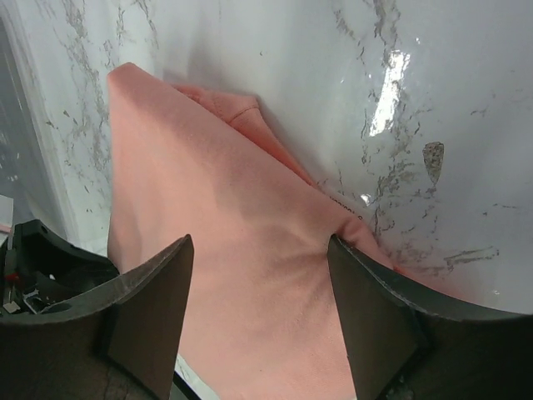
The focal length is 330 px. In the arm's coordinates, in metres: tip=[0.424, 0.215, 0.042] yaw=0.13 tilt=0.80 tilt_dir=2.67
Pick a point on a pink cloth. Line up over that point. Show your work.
Pink cloth: pixel (202, 170)
Spot straight below the gripper: (273, 237)
Offset right in the image ≈ -0.039 m
Offset up in the image ≈ 0.027 m
Image right, in the arm's axes = (cos(yaw), sin(yaw)) = (cos(0.13), sin(0.13)) = (0.992, 0.130)
Image up, in the arm's axes = (-sin(yaw), cos(yaw)) = (-0.130, 0.992)
Move = offset right * image right + offset up * image up = -0.039 * (0.992, 0.130) + 0.027 * (-0.130, 0.992) = (-0.042, 0.022) m
New position = tip + move = (0.424, 0.215) + (-0.042, 0.022) = (0.382, 0.237) m
Length of the move = sqrt((-0.042)^2 + 0.022^2) = 0.047 m
Already lined up (within 0.02 m)? 0.047 >= 0.02, so no
